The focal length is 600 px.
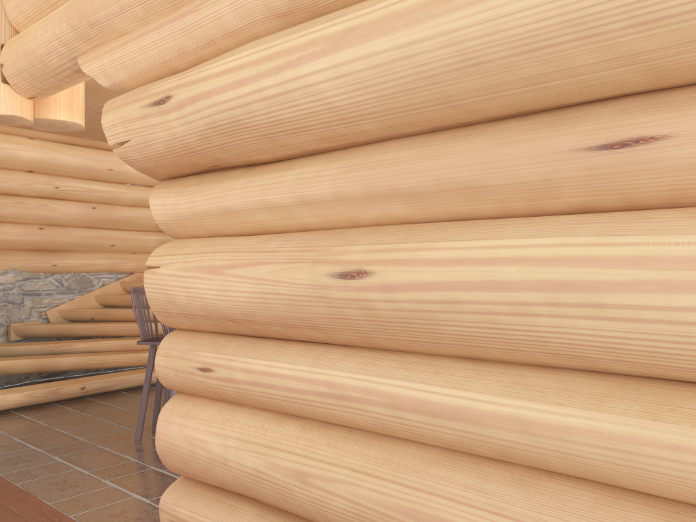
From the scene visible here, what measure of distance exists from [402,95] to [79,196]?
7472 mm

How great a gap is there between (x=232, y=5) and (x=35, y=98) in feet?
8.58

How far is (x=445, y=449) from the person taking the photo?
1.97 meters

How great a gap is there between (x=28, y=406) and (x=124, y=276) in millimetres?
2796

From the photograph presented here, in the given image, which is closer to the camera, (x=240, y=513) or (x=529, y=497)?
(x=529, y=497)

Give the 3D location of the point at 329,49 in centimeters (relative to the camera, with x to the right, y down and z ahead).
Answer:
(-7, -74, 211)

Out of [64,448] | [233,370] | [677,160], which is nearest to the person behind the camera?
[677,160]

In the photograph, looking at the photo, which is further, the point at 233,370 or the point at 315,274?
the point at 233,370

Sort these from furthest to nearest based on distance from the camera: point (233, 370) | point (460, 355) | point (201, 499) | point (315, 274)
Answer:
point (201, 499) → point (233, 370) → point (315, 274) → point (460, 355)

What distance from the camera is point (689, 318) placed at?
1.39 m

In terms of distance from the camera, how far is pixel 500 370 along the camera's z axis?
1.82 m

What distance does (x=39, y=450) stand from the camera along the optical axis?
4.91 meters

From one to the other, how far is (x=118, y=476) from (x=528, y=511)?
11.4 ft

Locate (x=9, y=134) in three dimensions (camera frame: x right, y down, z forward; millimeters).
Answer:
(-4335, -1625, 7727)

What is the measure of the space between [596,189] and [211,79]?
166 cm

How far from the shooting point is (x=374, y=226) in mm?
2226

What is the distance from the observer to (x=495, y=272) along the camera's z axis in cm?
171

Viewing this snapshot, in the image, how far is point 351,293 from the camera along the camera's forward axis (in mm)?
2058

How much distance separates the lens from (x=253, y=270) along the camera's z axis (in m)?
2.43

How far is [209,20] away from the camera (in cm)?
274

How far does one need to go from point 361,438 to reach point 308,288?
1.87 ft

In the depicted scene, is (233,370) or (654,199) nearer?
(654,199)

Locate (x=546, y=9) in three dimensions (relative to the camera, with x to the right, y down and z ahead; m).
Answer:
(0.52, -0.67, 1.59)
